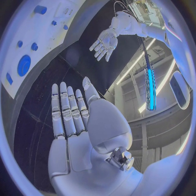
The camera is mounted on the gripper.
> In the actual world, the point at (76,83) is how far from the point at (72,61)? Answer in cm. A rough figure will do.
That's roughly 35 centimetres.
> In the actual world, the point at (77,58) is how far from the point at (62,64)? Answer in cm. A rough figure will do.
That's roughly 28 centimetres.
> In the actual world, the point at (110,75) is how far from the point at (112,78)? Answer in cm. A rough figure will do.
That's roughly 9 centimetres.
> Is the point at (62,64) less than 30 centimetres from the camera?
Nope.
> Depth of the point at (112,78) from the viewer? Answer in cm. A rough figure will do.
Estimated at 132 centimetres.
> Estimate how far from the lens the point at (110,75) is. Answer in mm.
It's roughly 1262 millimetres from the lens.
